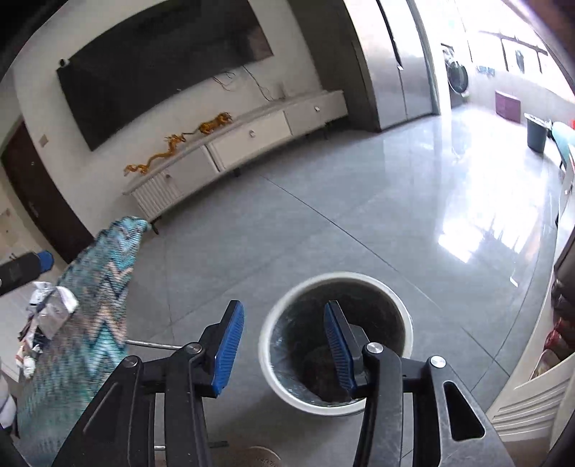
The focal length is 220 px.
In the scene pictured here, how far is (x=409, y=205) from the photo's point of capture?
84.7 centimetres

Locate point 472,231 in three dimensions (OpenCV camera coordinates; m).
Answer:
(0.742, -0.072, 0.634)

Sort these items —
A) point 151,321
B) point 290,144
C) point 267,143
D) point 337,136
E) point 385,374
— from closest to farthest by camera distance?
point 385,374, point 151,321, point 267,143, point 337,136, point 290,144

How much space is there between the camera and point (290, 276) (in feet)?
2.614

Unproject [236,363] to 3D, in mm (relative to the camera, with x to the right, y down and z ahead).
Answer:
(-147, 353, 613)

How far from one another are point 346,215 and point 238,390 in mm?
789

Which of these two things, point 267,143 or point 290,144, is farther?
point 290,144

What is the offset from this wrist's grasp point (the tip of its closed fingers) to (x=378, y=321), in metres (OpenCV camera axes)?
(0.182, 0.101, 0.254)

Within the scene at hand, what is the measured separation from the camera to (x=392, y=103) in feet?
4.391

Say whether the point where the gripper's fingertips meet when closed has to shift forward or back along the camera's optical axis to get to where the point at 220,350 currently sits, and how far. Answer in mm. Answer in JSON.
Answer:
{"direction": "back", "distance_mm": 48}

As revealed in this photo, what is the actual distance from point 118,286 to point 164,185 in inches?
49.22

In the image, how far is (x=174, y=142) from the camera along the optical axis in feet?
4.325

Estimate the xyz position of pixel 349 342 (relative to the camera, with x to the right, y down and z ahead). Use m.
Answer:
(0.028, 0.039, 0.085)

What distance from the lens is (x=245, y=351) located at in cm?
63.6

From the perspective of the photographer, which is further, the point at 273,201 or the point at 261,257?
the point at 273,201

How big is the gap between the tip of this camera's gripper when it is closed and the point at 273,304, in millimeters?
623

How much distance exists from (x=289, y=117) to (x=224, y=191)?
74.4cm

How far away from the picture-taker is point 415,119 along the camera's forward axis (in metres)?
1.587

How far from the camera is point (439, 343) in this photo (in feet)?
1.484

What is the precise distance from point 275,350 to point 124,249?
0.349 metres

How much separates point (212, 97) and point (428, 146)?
5.317 ft

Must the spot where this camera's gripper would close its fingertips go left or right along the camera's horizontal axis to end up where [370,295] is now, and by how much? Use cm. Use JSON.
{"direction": "right", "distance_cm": 15.8}

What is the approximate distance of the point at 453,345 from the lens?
428 mm

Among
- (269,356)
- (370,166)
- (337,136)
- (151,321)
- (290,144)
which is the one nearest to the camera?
(269,356)

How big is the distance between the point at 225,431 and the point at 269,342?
394mm

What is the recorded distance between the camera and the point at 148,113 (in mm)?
1157
